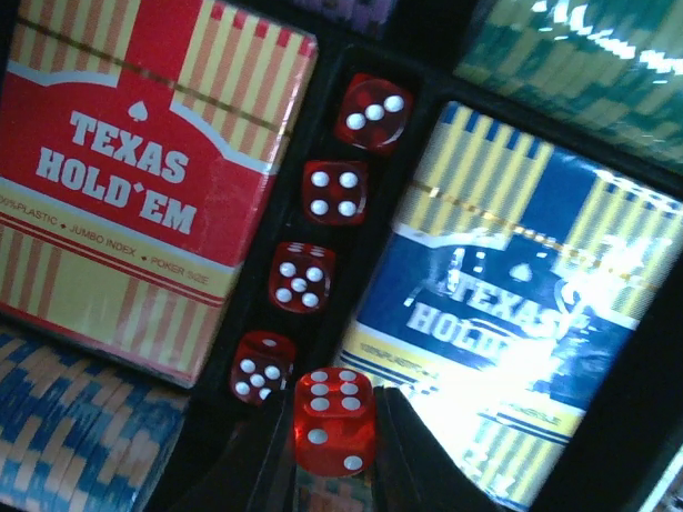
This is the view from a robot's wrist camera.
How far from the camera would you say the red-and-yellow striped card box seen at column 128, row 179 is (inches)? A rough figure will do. 4
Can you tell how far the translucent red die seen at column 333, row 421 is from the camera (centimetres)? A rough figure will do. 8
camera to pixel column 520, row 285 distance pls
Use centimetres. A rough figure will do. 10
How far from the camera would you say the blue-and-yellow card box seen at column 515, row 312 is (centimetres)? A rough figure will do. 11
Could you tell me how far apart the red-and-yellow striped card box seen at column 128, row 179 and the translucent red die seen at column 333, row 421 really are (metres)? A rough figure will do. 0.07
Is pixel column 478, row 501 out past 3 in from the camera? Nope.
